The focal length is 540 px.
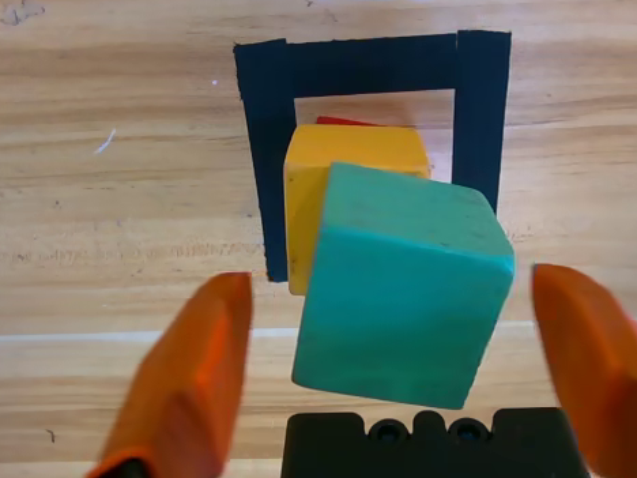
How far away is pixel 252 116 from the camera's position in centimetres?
21.6

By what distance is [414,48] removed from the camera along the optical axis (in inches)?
7.82

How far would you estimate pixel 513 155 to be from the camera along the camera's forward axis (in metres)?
0.213

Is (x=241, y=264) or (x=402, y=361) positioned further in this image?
(x=241, y=264)

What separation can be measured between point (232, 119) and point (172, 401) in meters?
0.144

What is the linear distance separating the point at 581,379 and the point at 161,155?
0.180 metres

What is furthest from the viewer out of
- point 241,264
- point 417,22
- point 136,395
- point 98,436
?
point 98,436

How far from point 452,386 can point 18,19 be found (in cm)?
20.2

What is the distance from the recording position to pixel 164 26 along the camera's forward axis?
0.204 m

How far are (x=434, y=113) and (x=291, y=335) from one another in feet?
0.411

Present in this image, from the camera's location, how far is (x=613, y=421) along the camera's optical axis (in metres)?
0.099

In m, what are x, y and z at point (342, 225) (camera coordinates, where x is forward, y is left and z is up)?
(0.103, -0.005, 0.003)

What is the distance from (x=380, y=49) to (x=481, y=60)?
0.124 ft

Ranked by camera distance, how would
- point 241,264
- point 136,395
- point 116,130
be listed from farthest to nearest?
point 241,264, point 116,130, point 136,395

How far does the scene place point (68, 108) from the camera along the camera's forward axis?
0.221 m

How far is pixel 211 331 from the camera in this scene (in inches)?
4.45

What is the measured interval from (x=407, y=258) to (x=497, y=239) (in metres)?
0.020

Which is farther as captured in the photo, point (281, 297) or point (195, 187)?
point (281, 297)

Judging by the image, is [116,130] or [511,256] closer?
[511,256]

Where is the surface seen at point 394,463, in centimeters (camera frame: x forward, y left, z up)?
(7.1, -1.0, -3.1)

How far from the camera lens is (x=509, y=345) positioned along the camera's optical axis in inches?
10.06

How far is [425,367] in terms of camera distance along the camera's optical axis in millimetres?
114

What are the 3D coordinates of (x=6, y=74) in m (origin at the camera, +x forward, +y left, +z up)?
(0.218, 0.120, 0.064)
